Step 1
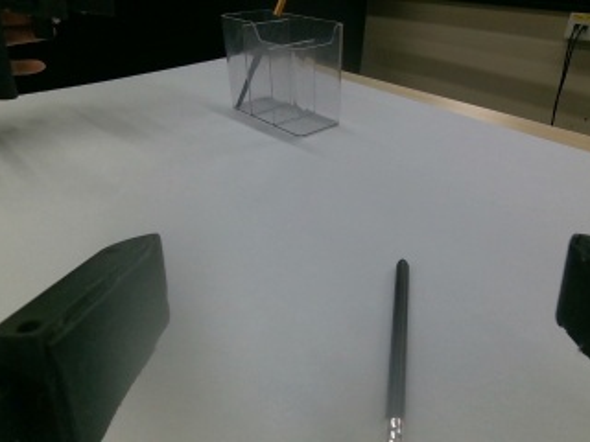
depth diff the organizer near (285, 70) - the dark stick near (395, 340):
18 cm
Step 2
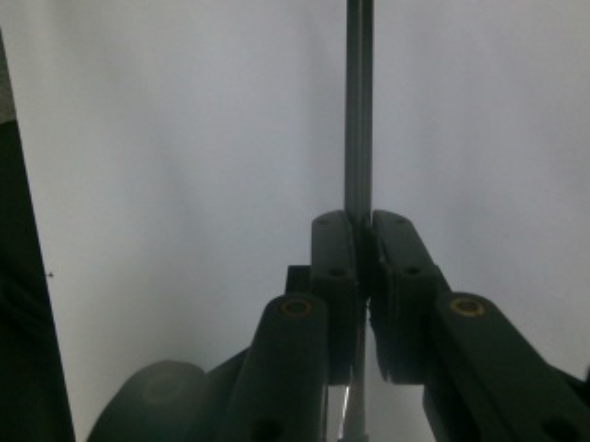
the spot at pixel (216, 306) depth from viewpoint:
16 cm
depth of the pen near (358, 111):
9 cm
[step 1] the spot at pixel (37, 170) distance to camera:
37 cm
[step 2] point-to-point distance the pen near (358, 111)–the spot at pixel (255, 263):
9 cm
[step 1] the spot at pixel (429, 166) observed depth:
35 cm
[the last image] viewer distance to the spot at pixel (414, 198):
15 cm
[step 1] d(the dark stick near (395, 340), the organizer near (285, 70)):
28 cm
